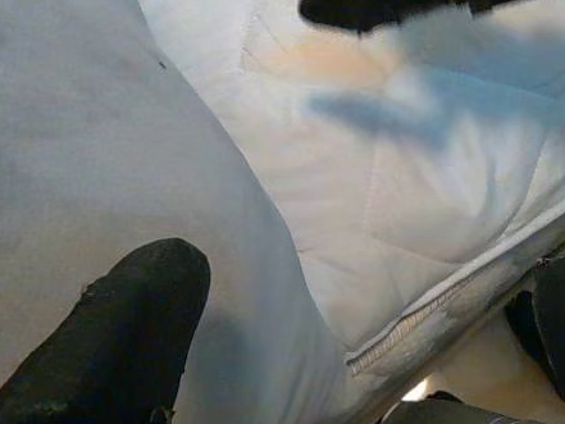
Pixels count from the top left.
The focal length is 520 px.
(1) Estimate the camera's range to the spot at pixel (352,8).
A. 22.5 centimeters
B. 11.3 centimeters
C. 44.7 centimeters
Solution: A. 22.5 centimeters
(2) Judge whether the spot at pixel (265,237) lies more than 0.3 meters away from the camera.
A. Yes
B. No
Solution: B. No
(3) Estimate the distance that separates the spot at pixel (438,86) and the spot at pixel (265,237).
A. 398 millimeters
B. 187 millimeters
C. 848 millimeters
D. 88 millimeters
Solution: B. 187 millimeters
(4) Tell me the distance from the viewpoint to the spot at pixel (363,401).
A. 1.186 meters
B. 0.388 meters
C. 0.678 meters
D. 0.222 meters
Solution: B. 0.388 meters
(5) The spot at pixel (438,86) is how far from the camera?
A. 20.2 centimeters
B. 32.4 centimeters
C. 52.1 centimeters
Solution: B. 32.4 centimeters
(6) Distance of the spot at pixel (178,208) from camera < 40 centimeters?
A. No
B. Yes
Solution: B. Yes
